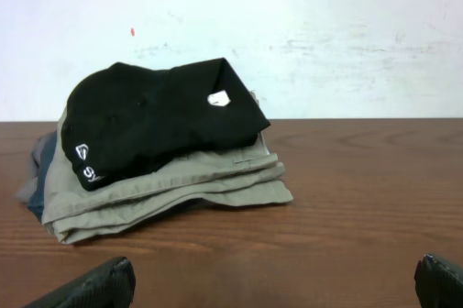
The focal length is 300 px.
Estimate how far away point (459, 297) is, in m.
0.075
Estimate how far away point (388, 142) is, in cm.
53.7
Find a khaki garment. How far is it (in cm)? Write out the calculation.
Pixel: (230, 178)
Endpoints: (45, 196), (272, 154)
Size in pixels = √((272 - 45)² + (196 - 154)²) = 231 px
Actual size ≈ 25.1 cm
Depth = focal length × actual size / size in pixels = 300 × 25.1 / 231 = 32.6 cm
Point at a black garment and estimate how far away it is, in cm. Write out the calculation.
Pixel: (142, 117)
Endpoints: (61, 138), (244, 87)
Size in pixels = √((244 - 61)² + (138 - 87)²) = 190 px
Actual size ≈ 22.7 cm
Depth = focal length × actual size / size in pixels = 300 × 22.7 / 190 = 35.8 cm
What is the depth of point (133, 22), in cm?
51.0
